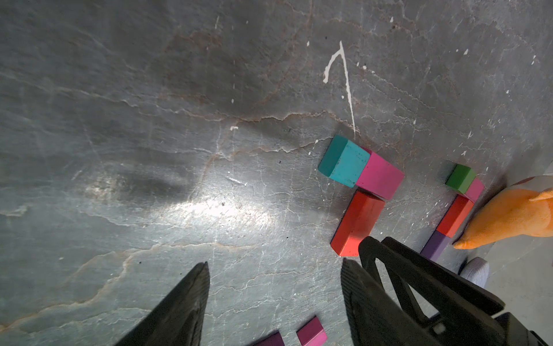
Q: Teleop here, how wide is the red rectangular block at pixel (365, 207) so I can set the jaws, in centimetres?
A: 3.0 cm
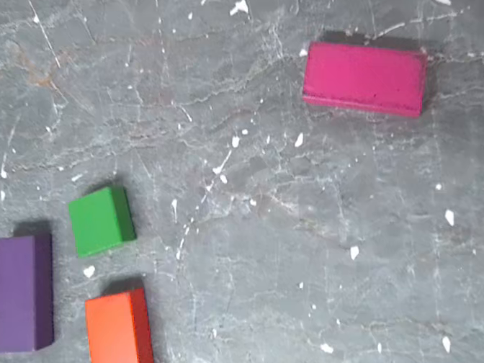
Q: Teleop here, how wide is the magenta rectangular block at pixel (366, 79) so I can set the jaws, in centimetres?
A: 3.0 cm
